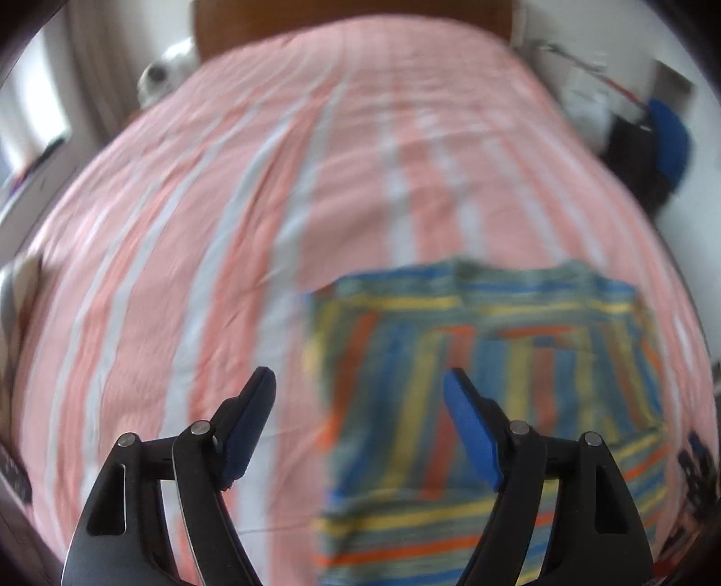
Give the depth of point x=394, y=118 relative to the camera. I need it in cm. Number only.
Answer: 42
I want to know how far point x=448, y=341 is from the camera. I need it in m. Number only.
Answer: 0.20
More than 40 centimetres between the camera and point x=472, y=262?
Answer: No
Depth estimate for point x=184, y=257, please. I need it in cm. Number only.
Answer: 24
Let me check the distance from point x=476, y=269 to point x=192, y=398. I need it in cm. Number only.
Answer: 26
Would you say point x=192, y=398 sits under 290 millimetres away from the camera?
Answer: Yes
